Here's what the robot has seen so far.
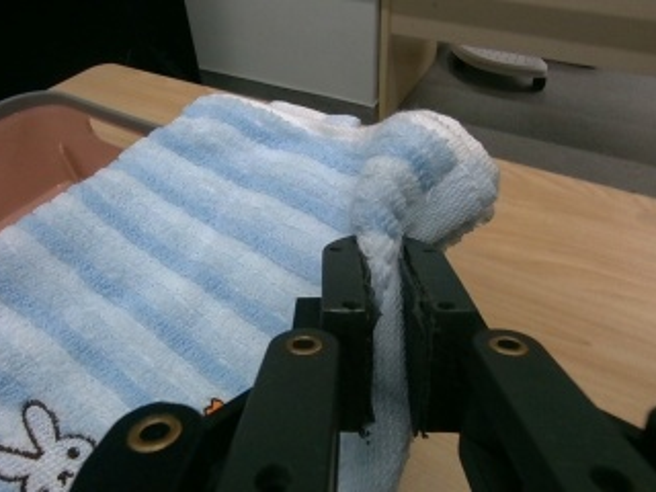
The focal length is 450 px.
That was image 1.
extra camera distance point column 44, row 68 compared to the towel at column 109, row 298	1.22 metres
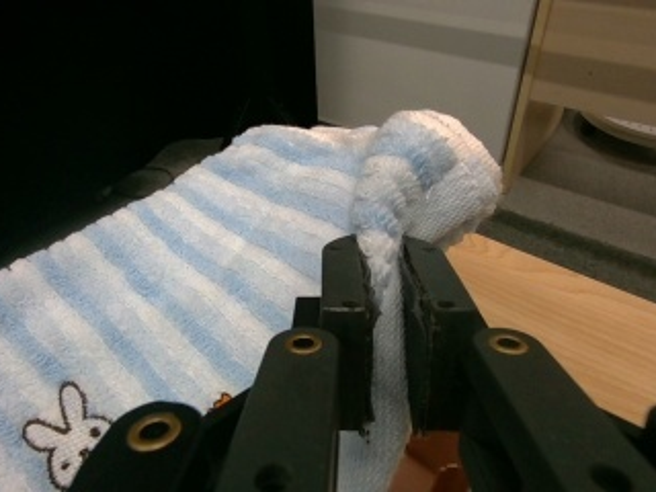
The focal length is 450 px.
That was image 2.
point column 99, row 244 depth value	0.15 metres
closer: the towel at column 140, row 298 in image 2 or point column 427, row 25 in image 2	the towel at column 140, row 298 in image 2
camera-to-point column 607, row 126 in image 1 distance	1.51 metres
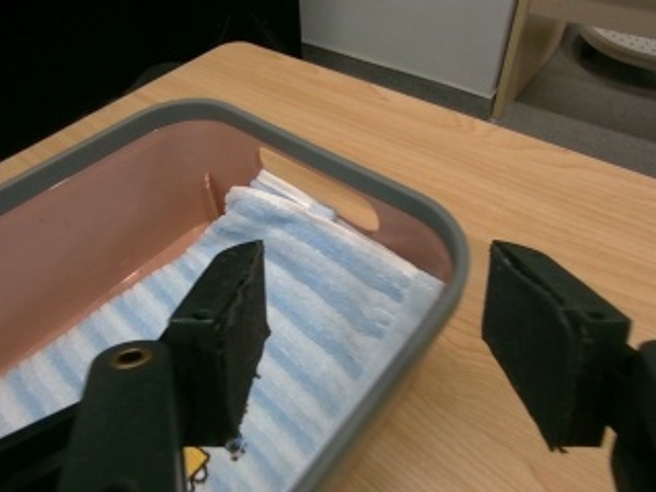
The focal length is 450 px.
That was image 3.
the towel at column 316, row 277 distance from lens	0.22 metres
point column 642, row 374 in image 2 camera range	0.29 metres
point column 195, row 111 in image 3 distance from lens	0.25 metres
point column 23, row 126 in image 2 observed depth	1.08 metres
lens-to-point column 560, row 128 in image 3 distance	1.31 metres
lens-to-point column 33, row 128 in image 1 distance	0.39 metres
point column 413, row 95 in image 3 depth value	1.37 metres
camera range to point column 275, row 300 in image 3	0.23 metres
